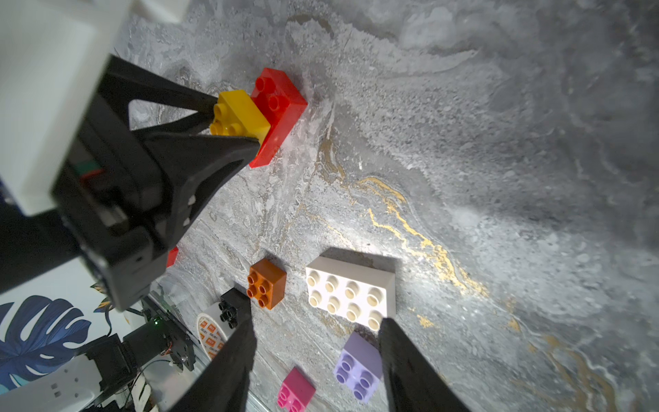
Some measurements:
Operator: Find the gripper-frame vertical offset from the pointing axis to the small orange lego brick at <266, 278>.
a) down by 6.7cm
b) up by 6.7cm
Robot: a)
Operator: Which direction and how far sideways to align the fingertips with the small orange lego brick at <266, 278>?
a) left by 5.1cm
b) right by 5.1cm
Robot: a)
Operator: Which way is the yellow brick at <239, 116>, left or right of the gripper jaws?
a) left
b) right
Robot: a)
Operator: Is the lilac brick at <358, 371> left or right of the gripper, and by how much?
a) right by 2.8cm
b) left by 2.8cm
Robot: a)
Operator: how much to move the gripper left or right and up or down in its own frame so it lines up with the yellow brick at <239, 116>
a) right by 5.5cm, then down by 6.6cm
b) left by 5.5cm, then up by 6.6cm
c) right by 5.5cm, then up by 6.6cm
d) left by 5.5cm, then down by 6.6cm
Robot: b)
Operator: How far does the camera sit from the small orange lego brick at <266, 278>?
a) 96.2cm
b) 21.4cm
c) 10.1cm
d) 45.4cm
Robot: b)
